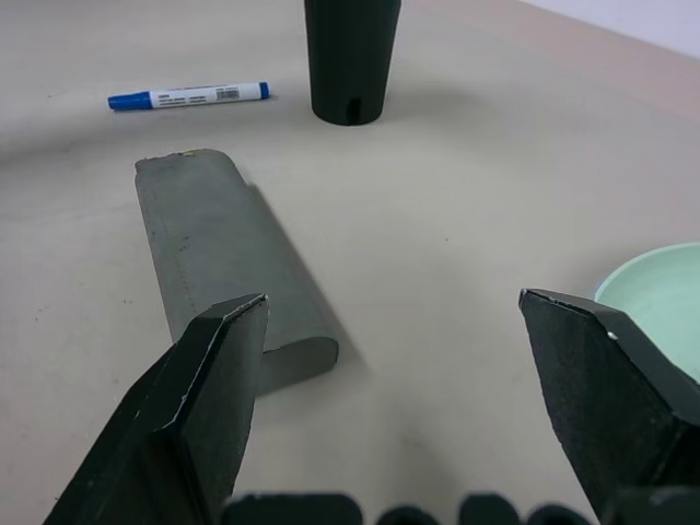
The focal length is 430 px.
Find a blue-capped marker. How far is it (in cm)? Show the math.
Location: (200, 95)
Opposite edges: (108, 103), (268, 90)
Size in pixels = sqrt((268 - 108)**2 + (103 - 90)**2) = 161 px
Physical size ~ 12.7 cm
Depth = focal length * physical size / size in pixels = 430 * 12.7 / 161 = 33.9 cm
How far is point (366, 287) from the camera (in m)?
0.215
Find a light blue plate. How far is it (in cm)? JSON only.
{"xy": [654, 287], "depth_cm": 19.4}
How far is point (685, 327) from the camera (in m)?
0.194
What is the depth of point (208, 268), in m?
0.180
